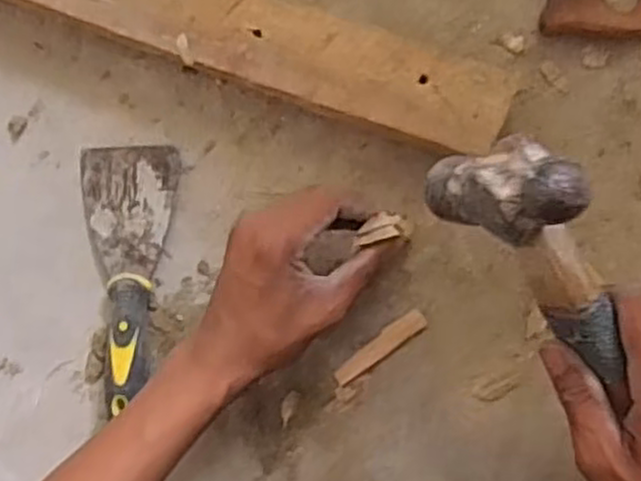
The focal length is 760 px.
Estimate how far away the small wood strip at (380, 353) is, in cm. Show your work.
Endpoints: (335, 381), (423, 314)
Actual size: about 7.6 cm
Apparent size = sqrt((423 - 335)^2 + (381 - 314)^2) = 111 px
Distance from the camera = focal length * actual size / apparent size = 760 * 7.6 / 111 = 52.0 cm
